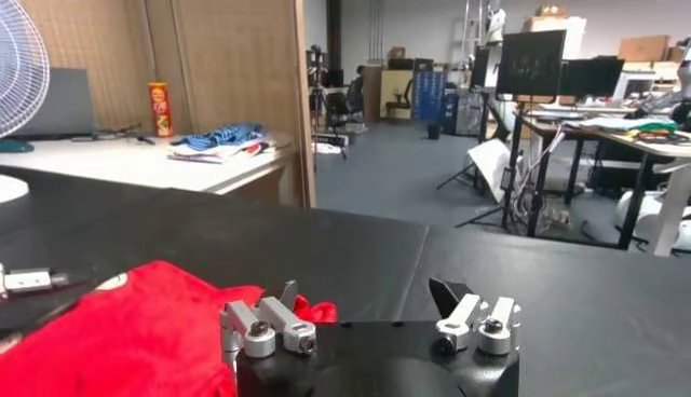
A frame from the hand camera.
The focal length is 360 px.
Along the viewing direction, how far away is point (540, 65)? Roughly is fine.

184 cm.

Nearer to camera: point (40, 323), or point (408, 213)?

Point (40, 323).

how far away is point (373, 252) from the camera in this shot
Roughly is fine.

51 cm.

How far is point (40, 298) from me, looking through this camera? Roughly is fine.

40 cm.

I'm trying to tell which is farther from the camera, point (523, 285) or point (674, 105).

Point (674, 105).

